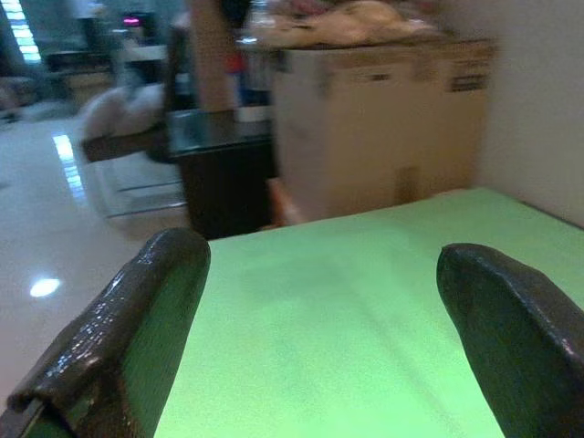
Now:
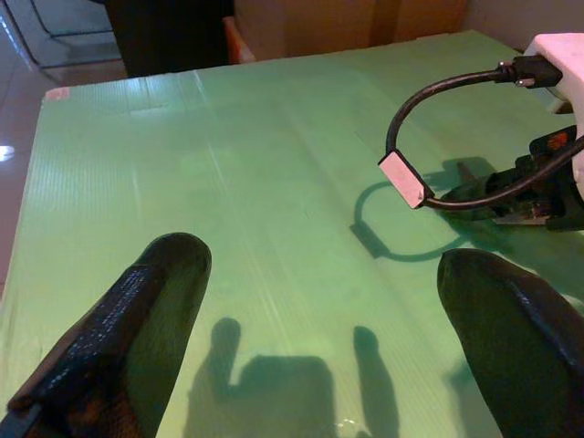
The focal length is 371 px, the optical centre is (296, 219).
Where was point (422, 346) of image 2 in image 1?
out of view
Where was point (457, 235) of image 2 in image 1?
hidden
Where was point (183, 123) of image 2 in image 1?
[255, 279]
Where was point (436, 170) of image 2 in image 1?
hidden
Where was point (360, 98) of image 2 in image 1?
[396, 251]
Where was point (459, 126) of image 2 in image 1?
hidden
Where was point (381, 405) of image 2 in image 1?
out of view
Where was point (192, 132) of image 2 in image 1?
[262, 287]
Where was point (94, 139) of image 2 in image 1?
hidden
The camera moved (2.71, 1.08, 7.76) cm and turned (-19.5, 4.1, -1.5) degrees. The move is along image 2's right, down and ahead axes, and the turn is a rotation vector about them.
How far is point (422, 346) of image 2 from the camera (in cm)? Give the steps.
Match in image 1: out of view, so can't triangulate
Depth ≈ 20.0 cm
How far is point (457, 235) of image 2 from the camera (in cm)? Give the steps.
Match in image 1: hidden, so can't triangulate
Depth ≈ 25.7 cm
